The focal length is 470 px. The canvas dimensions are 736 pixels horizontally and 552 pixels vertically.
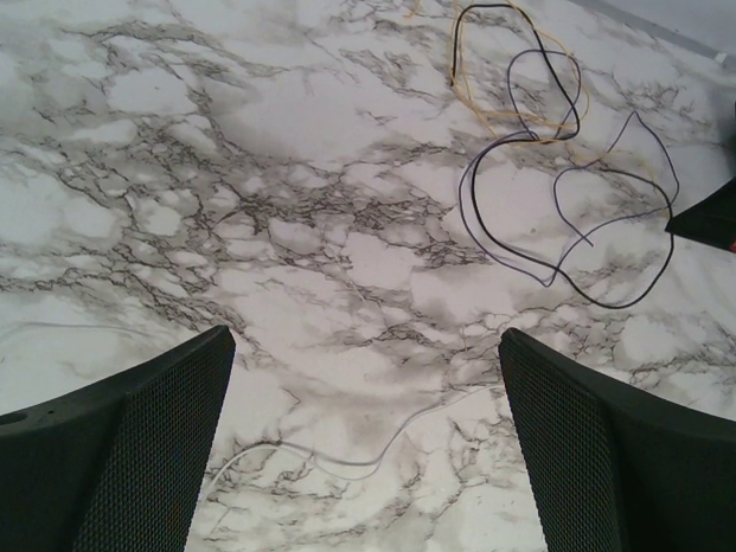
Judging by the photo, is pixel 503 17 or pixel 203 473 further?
pixel 503 17

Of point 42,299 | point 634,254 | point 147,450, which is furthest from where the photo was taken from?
point 634,254

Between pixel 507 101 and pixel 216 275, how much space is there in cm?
31.1

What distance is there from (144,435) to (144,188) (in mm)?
266

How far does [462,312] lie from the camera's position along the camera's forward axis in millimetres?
369

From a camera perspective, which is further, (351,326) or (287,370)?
(351,326)

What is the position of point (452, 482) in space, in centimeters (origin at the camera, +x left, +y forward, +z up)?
(-6.1, 33.3, -15.0)

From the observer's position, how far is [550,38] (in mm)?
475

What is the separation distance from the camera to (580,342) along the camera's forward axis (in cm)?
39.6

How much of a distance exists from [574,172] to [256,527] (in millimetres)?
401

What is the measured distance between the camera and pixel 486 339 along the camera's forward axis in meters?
0.369

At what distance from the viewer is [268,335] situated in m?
0.318

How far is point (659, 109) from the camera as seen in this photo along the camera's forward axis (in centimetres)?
50.3

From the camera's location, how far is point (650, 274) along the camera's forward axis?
1.444ft

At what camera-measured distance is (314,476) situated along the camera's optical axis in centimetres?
30.6

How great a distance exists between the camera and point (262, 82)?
0.362m

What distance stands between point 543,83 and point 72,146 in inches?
16.26

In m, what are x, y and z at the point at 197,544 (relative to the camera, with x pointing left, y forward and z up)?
(0.103, 0.277, -0.162)

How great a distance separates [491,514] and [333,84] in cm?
35.6

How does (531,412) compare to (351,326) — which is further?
(351,326)

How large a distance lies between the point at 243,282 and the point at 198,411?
21.0cm

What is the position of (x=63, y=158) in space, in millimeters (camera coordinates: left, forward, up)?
(201, 305, 78)

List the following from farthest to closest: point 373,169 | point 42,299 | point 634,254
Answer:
point 634,254, point 373,169, point 42,299
